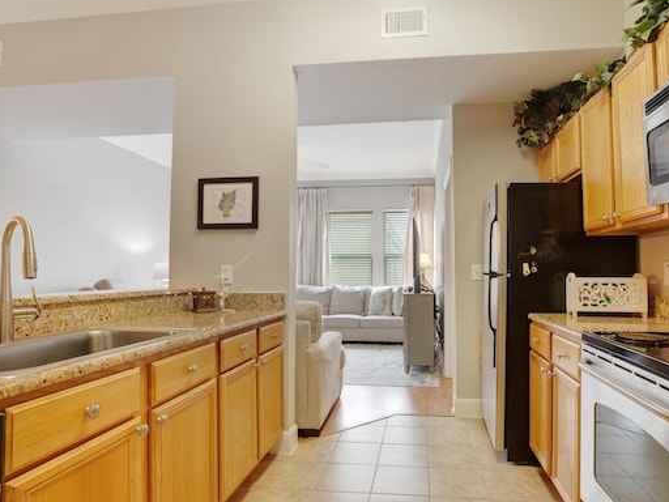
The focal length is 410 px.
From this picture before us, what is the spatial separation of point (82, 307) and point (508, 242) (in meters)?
2.14

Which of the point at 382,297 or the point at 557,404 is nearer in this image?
the point at 557,404

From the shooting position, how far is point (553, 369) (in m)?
1.90

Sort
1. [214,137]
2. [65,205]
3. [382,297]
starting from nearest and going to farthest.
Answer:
[214,137] → [65,205] → [382,297]

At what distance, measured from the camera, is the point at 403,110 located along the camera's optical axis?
328 centimetres

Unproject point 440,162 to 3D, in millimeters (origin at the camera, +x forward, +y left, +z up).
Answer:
(5116, -1349, 1108)

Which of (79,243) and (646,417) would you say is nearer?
(646,417)

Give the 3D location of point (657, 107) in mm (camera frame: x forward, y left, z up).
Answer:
(1487, -1208, 533)

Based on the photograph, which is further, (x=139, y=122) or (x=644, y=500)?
(x=139, y=122)

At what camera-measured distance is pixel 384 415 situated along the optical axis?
10.2 ft

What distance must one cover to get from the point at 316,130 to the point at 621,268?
355cm

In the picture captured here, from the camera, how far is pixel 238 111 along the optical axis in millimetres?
2697

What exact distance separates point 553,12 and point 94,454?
10.0ft

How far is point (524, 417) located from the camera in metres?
2.25

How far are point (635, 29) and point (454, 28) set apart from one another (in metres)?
1.04

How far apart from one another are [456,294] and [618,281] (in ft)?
3.96

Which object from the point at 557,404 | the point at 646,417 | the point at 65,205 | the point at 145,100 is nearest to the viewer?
the point at 646,417

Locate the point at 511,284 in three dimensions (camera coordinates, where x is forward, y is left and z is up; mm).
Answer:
(2292, -1016, -192)

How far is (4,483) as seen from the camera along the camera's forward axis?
0.82 meters

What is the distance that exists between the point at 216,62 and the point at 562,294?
2600 mm

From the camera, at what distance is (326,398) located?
289 cm

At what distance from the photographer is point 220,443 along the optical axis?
5.59ft

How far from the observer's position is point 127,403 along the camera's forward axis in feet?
3.87
